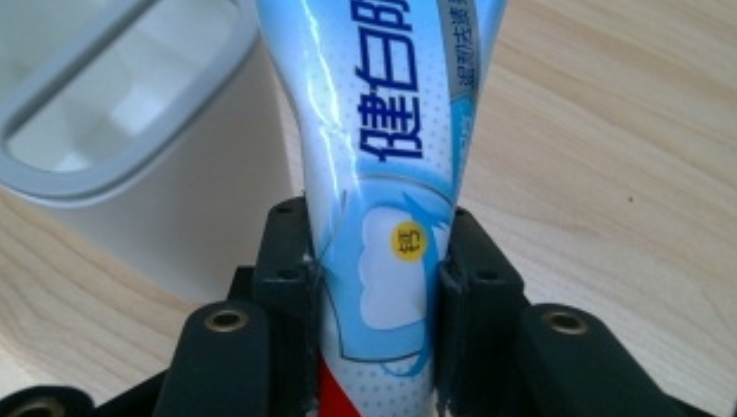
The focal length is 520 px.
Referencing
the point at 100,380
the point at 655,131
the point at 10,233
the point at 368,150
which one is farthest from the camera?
the point at 655,131

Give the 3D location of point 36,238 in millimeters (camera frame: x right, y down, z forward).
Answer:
(-148, 13, 217)

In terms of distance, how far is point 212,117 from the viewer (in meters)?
0.118

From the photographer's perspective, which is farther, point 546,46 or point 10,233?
point 546,46

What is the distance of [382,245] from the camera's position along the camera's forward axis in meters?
0.082

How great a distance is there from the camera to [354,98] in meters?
0.081

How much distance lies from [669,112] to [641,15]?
0.058 meters

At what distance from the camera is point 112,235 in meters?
0.123

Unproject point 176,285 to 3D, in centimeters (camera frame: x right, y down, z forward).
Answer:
(-6.7, 2.7, 17.3)

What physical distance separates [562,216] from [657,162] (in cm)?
5.2

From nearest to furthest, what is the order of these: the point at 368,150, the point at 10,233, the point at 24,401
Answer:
the point at 24,401
the point at 368,150
the point at 10,233

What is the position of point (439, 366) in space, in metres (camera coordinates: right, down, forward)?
(0.011, 0.026, 0.084)

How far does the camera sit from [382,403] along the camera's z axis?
8.0 centimetres

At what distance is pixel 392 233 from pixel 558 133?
186 mm

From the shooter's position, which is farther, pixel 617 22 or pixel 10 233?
pixel 617 22

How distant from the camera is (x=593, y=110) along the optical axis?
250mm

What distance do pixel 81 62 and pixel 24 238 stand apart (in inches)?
5.44

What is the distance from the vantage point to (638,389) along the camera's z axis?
0.200 feet

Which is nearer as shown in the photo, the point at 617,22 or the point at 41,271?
the point at 41,271

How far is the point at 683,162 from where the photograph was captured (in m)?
0.240

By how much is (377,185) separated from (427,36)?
26 mm

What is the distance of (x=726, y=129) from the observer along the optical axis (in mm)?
248

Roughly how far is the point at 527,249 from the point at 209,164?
0.469ft
